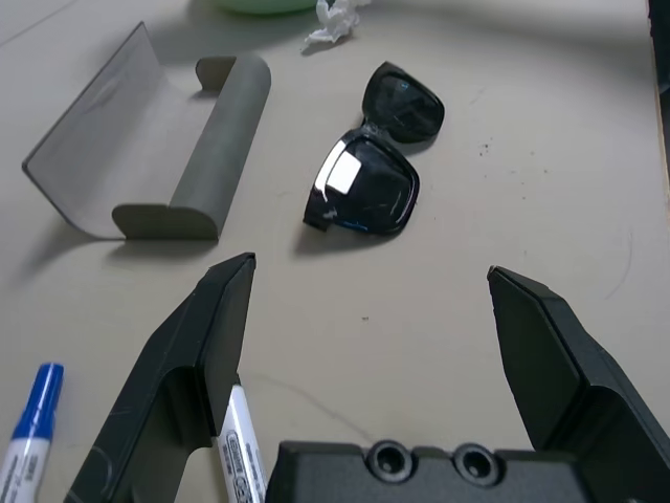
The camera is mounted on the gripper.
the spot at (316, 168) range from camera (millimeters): 265
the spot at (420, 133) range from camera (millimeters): 258
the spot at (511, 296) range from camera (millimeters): 110
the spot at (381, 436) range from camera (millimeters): 162
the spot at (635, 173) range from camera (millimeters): 229
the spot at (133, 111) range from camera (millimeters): 284
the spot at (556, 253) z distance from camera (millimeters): 208
